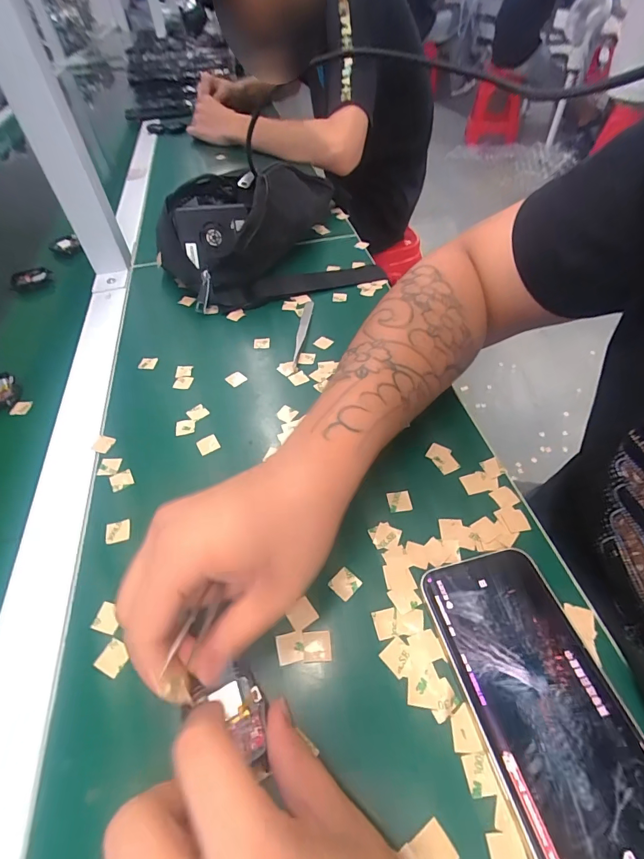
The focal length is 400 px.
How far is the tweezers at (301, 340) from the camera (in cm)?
41.0
